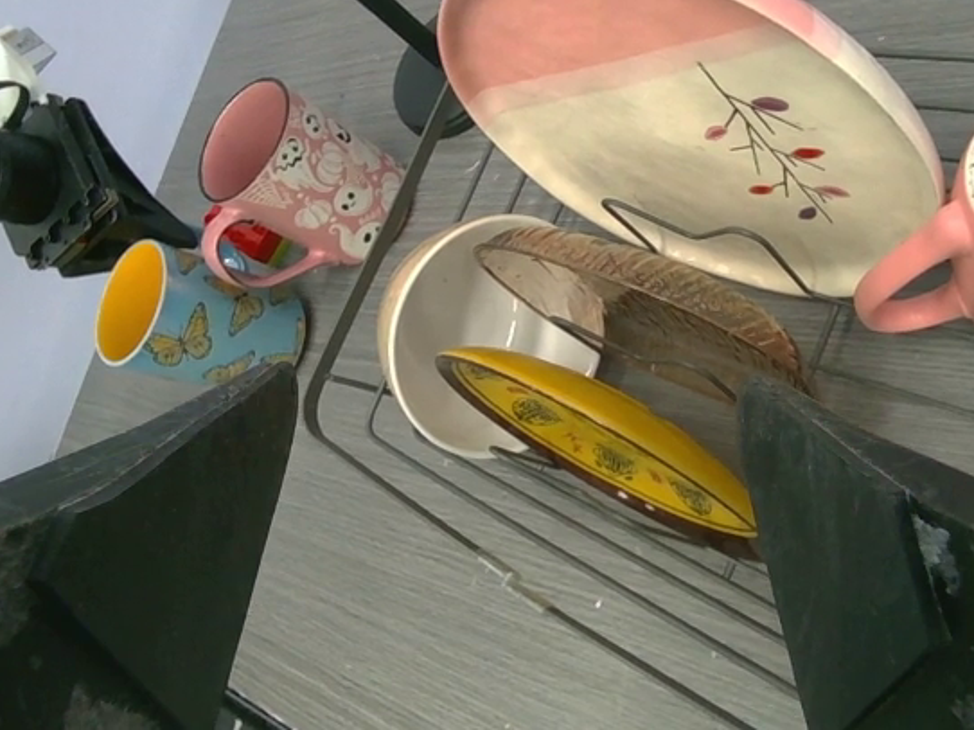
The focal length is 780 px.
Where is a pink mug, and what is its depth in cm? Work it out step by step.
Pixel: (295, 177)
Edge pixels: (203, 148), (365, 258)
Size in pixels = √((365 − 203)² + (258 − 148)²) = 196 px
Real size ≈ 12.8 cm
Distance from the camera = focal length × real size ÷ size in pixels = 780 × 12.8 ÷ 196 = 50.9 cm
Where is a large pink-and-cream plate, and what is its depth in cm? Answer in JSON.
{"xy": [665, 87], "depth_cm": 27.9}
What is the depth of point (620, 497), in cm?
37.8
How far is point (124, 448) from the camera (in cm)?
10.0
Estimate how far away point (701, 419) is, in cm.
38.2
